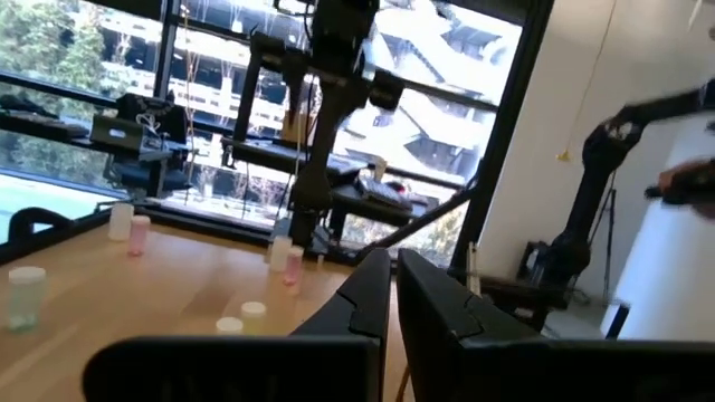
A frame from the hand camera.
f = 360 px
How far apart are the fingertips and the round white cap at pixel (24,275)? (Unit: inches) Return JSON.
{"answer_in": 17.1}
